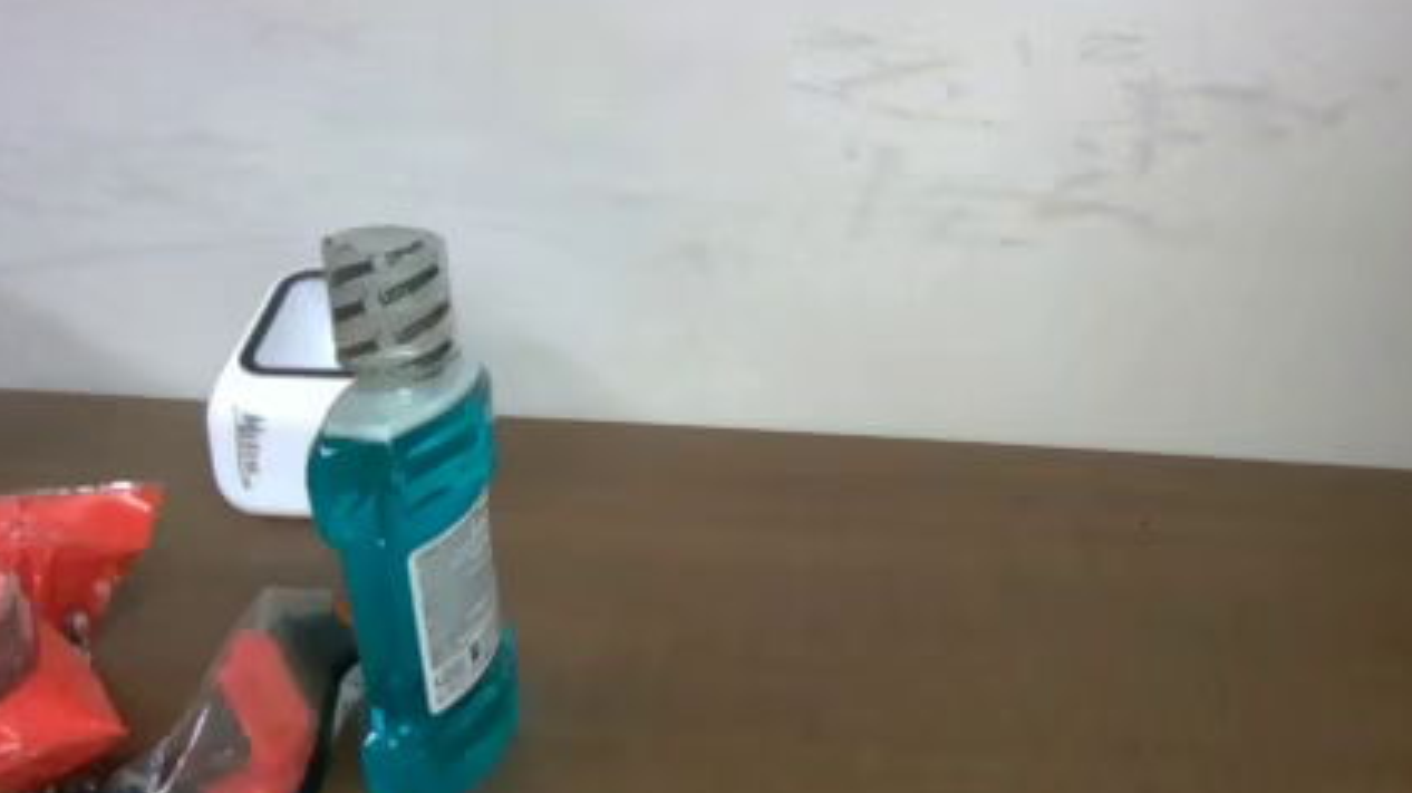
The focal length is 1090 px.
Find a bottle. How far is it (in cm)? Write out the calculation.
Location: (403, 456)
Edges: (319, 527), (485, 512)
Apparent size = √((485 − 319)² + (527 − 512)²) = 167 px
True size ≈ 4.6 cm
Distance = focal length × true size / apparent size = 1090 × 4.6 / 167 = 30.0 cm
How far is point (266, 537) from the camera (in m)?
0.506
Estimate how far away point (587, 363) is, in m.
0.623
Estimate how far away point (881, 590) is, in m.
0.481
